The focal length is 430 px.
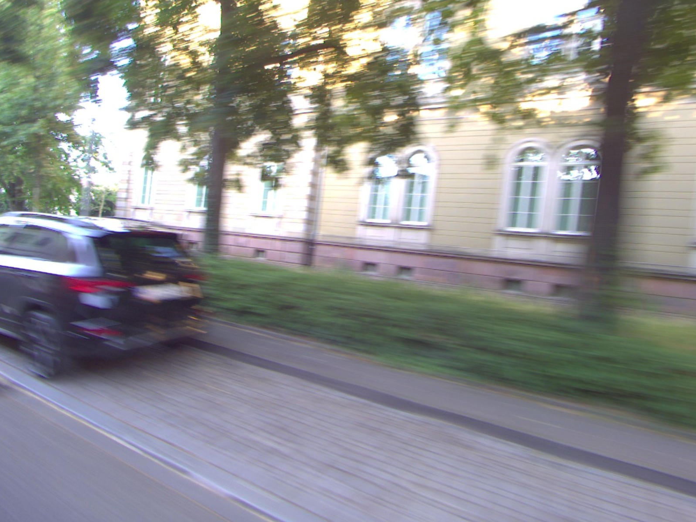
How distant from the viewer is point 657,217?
1477 cm

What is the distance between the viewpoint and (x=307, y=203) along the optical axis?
21171 millimetres

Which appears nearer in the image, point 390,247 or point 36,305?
point 36,305

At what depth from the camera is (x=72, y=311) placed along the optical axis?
4.03 meters

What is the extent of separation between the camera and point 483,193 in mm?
17696

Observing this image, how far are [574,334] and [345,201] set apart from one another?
16645 mm

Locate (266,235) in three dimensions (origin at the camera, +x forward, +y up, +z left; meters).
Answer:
(22.27, 1.28, 4.25)

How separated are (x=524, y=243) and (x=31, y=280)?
16009 millimetres

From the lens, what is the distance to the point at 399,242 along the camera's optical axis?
19282 mm

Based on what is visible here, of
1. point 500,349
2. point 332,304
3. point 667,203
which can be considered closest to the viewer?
point 500,349

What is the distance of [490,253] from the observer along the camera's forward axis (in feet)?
56.9

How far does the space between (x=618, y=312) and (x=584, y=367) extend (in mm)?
1125

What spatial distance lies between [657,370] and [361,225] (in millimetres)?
16482

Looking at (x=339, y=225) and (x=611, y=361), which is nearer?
(x=611, y=361)

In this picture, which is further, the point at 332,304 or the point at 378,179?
the point at 378,179

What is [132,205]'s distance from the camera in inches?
1101

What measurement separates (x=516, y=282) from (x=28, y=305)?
15938 mm

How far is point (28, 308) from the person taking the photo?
14.9ft

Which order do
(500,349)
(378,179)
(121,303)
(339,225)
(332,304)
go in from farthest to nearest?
(339,225) > (378,179) > (332,304) > (500,349) > (121,303)

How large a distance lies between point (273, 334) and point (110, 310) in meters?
2.59

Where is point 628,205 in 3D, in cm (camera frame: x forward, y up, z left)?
(525, 65, -340)

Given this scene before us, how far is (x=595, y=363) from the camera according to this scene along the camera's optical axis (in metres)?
4.46

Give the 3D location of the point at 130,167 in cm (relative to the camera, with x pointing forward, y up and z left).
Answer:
(2837, 592, 1434)
